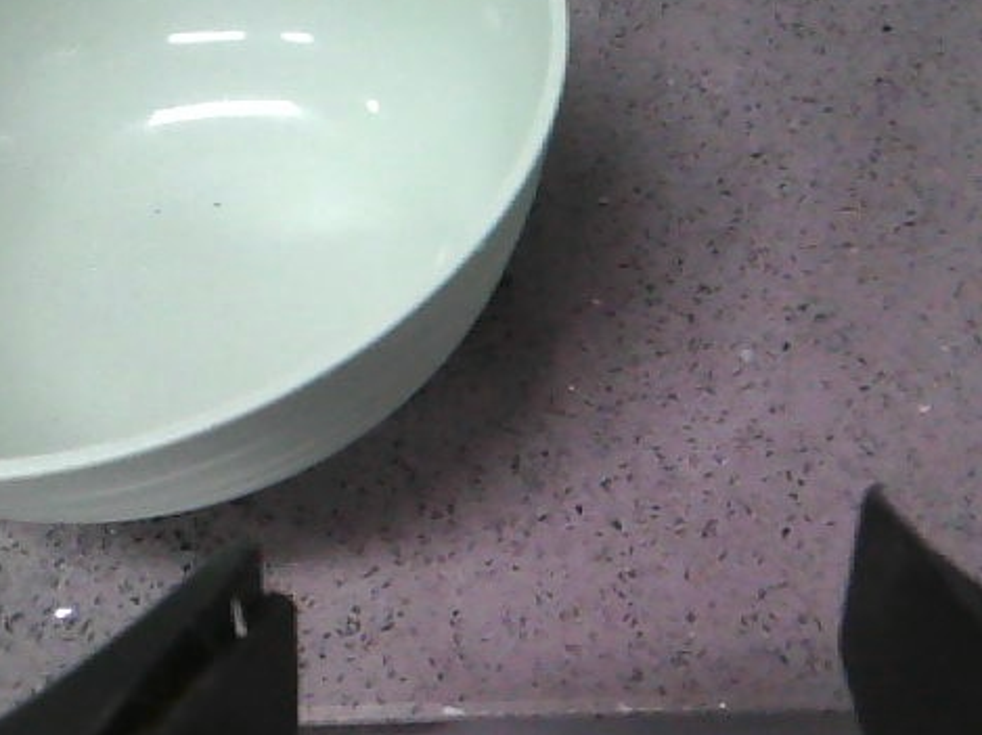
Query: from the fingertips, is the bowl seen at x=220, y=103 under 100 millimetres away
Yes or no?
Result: No.
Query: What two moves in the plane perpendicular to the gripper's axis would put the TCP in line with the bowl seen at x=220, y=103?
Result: 101 millimetres left, 25 millimetres up.
